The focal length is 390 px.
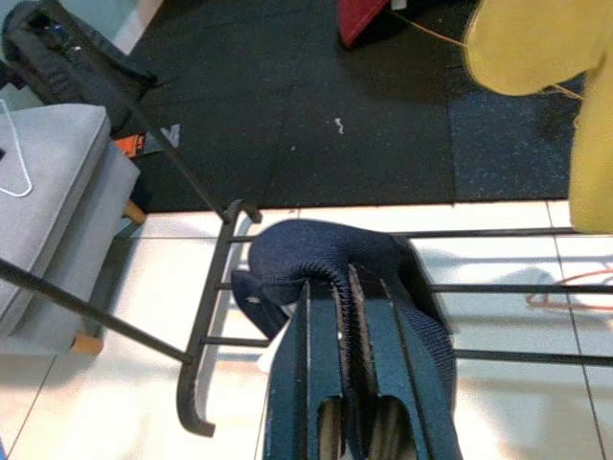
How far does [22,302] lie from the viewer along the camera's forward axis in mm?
654

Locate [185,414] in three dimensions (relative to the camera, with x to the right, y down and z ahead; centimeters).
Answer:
(-21.2, 33.0, 68.2)

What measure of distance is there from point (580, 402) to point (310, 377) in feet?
2.552

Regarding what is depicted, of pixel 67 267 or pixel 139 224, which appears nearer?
pixel 67 267

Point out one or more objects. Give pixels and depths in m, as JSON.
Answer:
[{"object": "dark garment", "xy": [316, 250], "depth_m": 0.110}]

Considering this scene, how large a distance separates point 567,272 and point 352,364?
0.823 metres

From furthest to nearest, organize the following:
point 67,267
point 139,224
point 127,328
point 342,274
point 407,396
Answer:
point 139,224, point 67,267, point 127,328, point 342,274, point 407,396

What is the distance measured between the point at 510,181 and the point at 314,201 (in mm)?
447

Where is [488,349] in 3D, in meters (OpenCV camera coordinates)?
(0.333, 0.225, 0.711)

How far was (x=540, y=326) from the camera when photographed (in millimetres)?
706

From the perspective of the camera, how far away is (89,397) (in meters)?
0.866

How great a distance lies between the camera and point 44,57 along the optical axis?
114.6 cm

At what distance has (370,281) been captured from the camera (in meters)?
0.094

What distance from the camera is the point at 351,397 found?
7.5 cm

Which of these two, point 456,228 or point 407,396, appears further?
point 456,228

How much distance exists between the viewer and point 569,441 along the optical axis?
2.035 ft

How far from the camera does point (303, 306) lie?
0.086m

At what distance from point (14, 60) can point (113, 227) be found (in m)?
0.670
